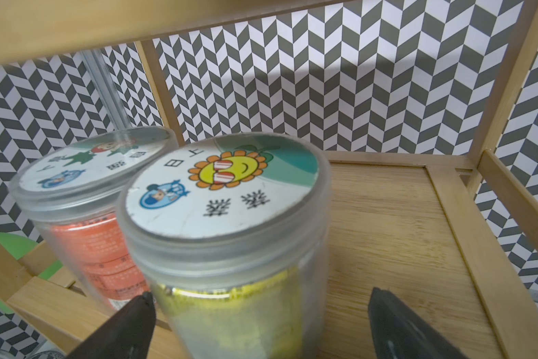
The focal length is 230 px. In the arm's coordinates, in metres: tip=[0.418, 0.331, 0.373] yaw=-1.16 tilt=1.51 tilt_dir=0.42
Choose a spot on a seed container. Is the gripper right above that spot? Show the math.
Seed container: pixel (221, 186)
Where the gripper would land: (249, 301)
Gap right in the picture: about -0.004 m
Gap up in the picture: about 0.014 m
Picture right, in the arm's axes = (cos(yaw), sin(yaw)) = (cos(-1.16), sin(-1.16)) = (0.399, -0.917)
Picture up, in the arm's axes = (-sin(yaw), cos(yaw)) = (0.917, 0.399)
Move = gap right * picture right + gap up * picture up = -0.004 * (0.399, -0.917) + 0.014 * (0.917, 0.399) = (0.011, 0.009) m
New position = tip + move = (0.418, 0.331) + (0.011, 0.009) = (0.429, 0.340) m
Length of the move = sqrt(0.011^2 + 0.009^2) = 0.014 m
Lined up (within 0.02 m)? 0.014 < 0.02, so yes
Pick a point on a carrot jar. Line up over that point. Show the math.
Carrot jar: pixel (86, 175)
Where the gripper would land: (249, 301)
Gap right in the picture: about -0.073 m
Gap up in the picture: about 0.036 m
Picture right, in the arm's axes = (cos(yaw), sin(yaw)) = (cos(-1.16), sin(-1.16)) = (0.399, -0.917)
Picture up, in the arm's axes = (-sin(yaw), cos(yaw)) = (0.917, 0.399)
Move = gap right * picture right + gap up * picture up = -0.073 * (0.399, -0.917) + 0.036 * (0.917, 0.399) = (0.004, 0.081) m
New position = tip + move = (0.418, 0.331) + (0.004, 0.081) = (0.422, 0.412) m
Length of the move = sqrt(0.004^2 + 0.081^2) = 0.081 m
Lined up to begin with (within 0.02 m)? 0.081 >= 0.02, so no
